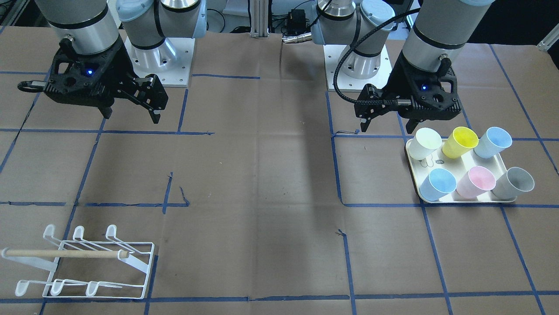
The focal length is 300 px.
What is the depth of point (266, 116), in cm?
100.3
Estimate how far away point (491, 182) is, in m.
0.842
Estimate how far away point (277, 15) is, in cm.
230.0
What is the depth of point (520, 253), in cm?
82.7
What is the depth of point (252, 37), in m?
1.177
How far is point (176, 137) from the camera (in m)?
0.948
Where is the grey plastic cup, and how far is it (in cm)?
(516, 181), 88.1 cm
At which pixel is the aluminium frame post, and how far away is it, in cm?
(259, 8), 109.0 cm
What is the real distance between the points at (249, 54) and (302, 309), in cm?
87.9
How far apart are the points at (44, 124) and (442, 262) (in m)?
1.237
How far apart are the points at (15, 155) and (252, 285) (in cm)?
79.6
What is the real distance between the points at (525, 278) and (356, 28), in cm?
83.1
